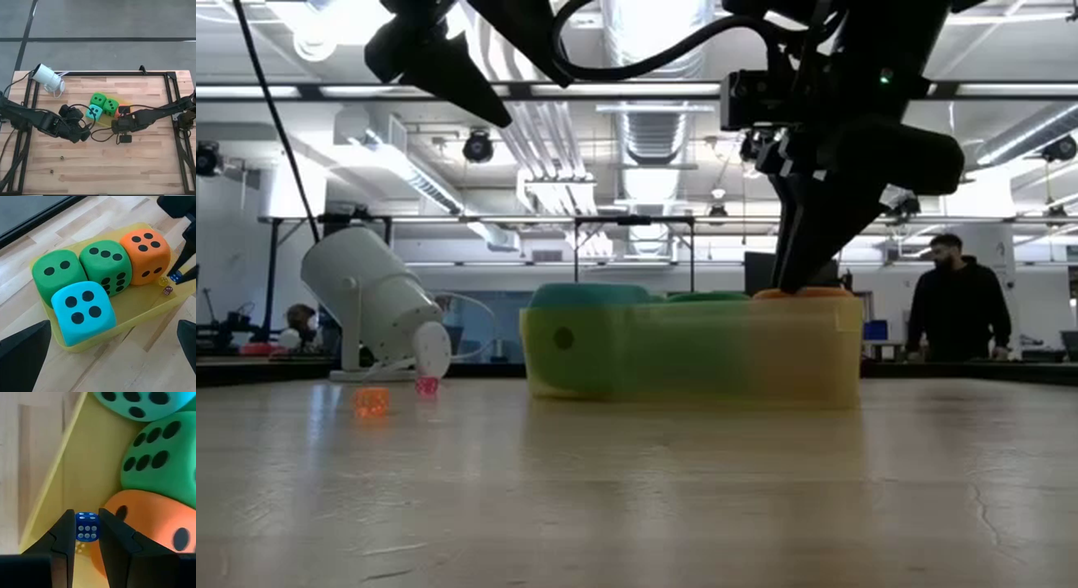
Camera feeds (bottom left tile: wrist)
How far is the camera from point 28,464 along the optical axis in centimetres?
16.8

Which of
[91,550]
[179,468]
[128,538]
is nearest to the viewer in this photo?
[128,538]

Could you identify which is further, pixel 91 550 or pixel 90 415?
pixel 90 415

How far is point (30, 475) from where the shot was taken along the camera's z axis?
0.554 ft

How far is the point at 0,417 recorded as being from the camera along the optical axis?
0.15 meters

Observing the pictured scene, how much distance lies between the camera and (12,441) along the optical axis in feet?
0.53

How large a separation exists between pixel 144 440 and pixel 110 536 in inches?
5.21

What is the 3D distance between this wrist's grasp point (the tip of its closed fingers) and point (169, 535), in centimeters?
6.4

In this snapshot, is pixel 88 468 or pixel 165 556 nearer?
pixel 165 556

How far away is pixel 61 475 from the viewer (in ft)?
0.60

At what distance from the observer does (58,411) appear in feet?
0.59

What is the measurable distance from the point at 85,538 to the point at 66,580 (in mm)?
42

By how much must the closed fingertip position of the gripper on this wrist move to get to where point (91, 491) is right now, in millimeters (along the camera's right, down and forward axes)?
(-3, -17, 87)

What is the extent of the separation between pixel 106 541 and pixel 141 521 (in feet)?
0.20

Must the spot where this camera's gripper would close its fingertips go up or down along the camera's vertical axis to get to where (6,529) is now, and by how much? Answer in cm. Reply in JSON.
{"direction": "down", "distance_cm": 1.9}

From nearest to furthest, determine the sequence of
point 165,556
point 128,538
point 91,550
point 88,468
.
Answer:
point 165,556 < point 128,538 < point 91,550 < point 88,468

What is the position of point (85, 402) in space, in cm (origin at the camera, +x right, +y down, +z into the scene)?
(-1.4, -9.5, 19.3)

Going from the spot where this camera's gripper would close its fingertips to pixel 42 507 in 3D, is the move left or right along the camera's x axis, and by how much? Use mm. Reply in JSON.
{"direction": "left", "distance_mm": 51}

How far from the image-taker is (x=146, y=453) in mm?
174

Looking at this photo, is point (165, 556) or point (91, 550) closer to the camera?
point (165, 556)

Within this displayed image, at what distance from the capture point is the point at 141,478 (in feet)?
0.54

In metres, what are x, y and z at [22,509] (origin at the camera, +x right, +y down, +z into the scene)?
(-0.074, 0.019, 0.165)

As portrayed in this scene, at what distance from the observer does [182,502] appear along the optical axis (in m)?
0.15

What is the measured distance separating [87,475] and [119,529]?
0.12 metres

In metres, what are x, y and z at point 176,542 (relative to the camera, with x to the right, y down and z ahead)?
(0.057, 0.038, 0.141)

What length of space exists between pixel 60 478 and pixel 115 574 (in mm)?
124

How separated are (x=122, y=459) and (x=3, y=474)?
131mm
